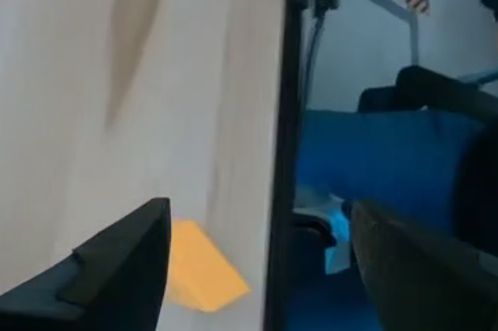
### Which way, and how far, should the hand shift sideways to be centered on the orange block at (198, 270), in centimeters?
2.8 centimeters to the left

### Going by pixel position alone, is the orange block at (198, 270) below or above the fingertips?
below

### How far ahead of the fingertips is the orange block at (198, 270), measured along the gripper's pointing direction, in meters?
0.109 meters

